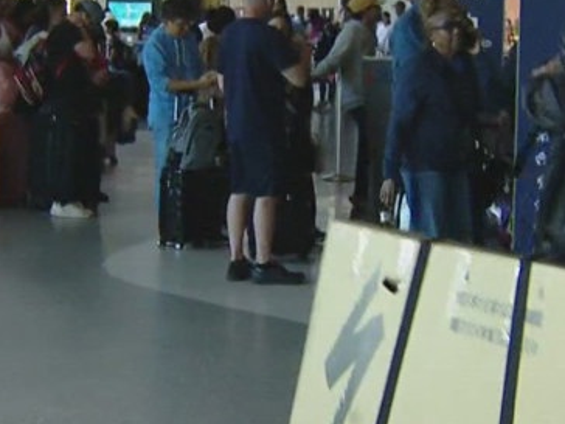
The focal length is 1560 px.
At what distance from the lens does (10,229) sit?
1110 cm

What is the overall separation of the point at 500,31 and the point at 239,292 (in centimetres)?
338

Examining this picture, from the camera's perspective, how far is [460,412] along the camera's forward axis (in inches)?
118

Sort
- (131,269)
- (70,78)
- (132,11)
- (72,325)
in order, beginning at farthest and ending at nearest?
(132,11) → (70,78) → (131,269) → (72,325)

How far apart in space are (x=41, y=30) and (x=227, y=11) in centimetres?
156

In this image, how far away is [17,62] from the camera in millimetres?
12338

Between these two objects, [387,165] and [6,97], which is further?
[6,97]

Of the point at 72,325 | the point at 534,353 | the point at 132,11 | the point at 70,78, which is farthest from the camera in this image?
the point at 132,11

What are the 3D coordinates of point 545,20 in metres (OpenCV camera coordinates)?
(1.22, -0.89, 7.25)

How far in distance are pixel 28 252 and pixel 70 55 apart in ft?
7.18

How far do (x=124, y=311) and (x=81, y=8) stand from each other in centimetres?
765

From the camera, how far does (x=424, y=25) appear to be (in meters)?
7.87

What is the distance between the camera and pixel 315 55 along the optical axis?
20.7 metres

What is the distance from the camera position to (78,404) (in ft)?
19.6

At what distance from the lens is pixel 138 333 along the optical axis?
735cm

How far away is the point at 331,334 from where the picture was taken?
11.1 feet

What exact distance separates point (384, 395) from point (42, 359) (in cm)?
380

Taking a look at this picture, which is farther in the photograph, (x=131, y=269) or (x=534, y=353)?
(x=131, y=269)

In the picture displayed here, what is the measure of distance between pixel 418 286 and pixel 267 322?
180 inches

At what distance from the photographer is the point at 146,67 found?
10523mm

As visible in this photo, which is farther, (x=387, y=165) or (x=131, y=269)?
(x=131, y=269)

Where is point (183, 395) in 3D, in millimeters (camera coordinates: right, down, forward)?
(-387, 719, 6147)

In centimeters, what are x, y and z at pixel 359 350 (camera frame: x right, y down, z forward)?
(16, 29, 328)
